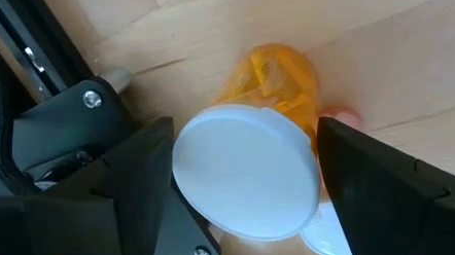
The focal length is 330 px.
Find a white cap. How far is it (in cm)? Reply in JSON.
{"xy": [245, 161], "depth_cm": 9.2}
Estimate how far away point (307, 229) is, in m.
0.106
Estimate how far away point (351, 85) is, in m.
0.145
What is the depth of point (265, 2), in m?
0.142
